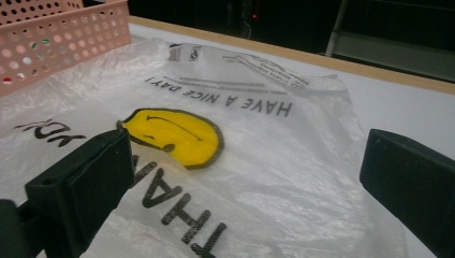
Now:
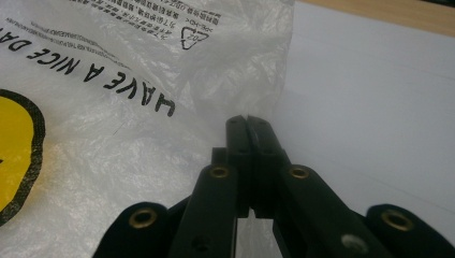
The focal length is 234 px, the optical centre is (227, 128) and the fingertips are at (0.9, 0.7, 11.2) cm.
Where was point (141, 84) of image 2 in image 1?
[265, 102]
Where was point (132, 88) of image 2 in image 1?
[259, 105]
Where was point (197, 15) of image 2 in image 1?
[299, 79]
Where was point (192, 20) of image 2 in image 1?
[296, 81]
